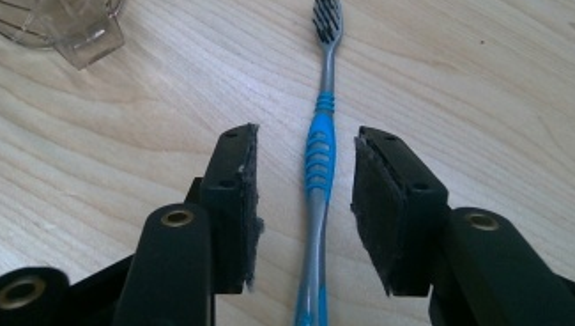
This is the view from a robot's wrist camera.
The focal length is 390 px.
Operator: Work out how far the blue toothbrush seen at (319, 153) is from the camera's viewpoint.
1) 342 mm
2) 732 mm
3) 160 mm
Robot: 3) 160 mm
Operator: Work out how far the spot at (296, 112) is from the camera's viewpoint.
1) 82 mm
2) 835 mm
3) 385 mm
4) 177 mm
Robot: 4) 177 mm
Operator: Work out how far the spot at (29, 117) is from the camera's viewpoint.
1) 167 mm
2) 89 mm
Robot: 1) 167 mm
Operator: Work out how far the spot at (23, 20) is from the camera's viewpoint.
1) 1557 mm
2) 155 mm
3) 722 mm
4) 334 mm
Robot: 2) 155 mm
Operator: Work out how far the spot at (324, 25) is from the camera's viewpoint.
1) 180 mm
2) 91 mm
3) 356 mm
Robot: 1) 180 mm
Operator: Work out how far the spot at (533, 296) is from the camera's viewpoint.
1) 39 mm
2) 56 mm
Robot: 2) 56 mm
